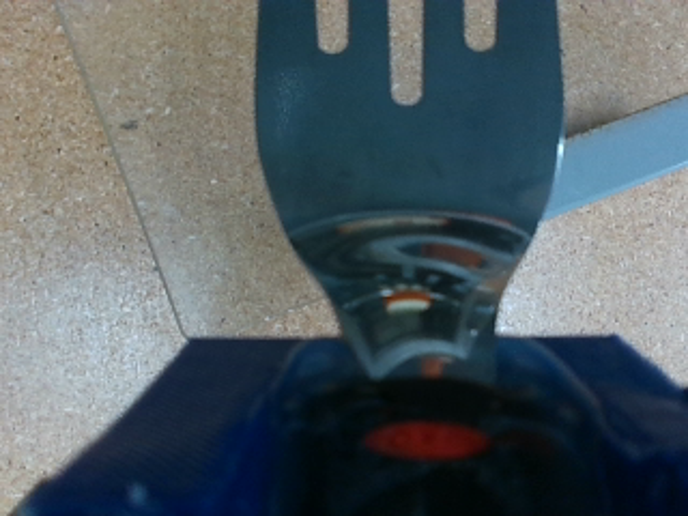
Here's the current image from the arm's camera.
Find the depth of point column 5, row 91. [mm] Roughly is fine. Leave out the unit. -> 264
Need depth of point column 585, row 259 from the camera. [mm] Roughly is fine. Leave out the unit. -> 282
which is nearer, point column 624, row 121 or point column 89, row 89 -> point column 624, row 121
